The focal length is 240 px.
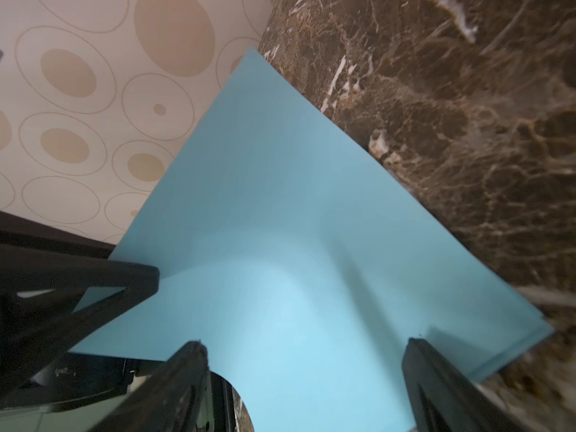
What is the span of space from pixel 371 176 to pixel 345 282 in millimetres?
56

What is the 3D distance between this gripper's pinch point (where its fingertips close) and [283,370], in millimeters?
82

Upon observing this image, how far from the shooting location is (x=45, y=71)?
0.357 meters

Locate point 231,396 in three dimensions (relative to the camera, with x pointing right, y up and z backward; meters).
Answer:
(-0.049, -0.149, -0.218)

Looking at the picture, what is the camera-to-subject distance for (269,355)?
0.574 ft

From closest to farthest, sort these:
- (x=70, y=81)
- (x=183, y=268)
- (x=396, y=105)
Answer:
(x=396, y=105) → (x=183, y=268) → (x=70, y=81)

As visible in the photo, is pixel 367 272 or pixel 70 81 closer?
pixel 367 272

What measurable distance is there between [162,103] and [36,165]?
0.225m

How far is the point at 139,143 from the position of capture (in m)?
0.446

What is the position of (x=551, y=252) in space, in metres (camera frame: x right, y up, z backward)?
(0.079, -0.010, -0.067)

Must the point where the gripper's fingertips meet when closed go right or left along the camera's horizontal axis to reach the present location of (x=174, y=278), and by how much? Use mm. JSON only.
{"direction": "left", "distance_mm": 74}

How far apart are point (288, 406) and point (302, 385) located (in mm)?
20

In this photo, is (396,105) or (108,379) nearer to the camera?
(396,105)

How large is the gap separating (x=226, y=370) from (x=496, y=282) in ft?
0.639

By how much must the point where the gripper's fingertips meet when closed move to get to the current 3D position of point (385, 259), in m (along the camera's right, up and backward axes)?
(0.039, 0.031, -0.018)

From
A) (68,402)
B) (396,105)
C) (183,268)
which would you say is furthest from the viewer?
(68,402)

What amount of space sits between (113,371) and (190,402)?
0.623 feet

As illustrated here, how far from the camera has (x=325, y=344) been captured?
0.136m

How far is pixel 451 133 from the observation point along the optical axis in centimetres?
9.8

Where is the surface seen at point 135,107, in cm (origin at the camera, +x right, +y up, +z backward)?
(-24.5, 16.5, -41.1)

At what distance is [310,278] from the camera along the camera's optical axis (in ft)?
0.501

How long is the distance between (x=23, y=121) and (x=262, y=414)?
19.76 inches

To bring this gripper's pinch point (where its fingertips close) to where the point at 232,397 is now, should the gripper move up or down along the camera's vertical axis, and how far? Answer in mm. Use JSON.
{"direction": "down", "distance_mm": 98}

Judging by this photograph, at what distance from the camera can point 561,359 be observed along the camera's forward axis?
0.203 ft

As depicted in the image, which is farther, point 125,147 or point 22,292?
point 125,147

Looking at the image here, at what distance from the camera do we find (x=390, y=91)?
0.130 meters

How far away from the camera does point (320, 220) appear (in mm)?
155
